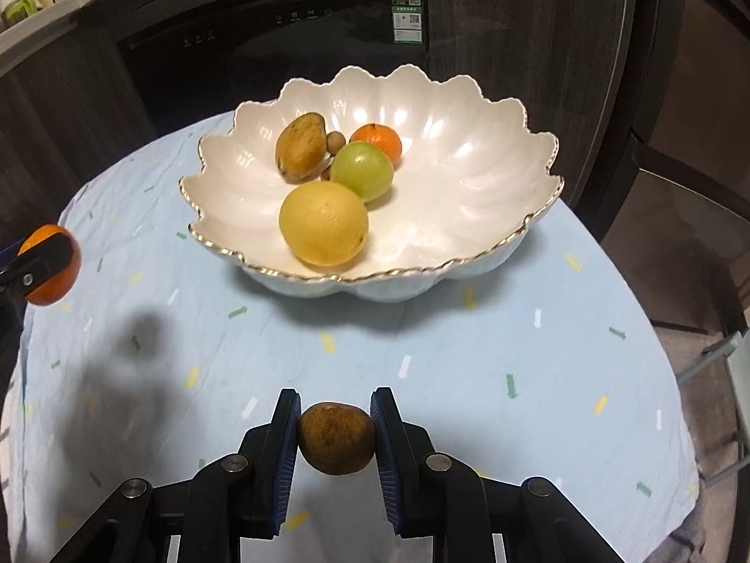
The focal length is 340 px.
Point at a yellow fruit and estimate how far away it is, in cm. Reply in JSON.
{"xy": [325, 223], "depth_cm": 19.7}
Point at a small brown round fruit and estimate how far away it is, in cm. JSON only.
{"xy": [337, 436], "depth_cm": 9.8}
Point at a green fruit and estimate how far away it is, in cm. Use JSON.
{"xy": [362, 166], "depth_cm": 23.1}
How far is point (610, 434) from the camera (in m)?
0.146
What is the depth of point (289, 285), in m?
0.167
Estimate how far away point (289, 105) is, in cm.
30.0
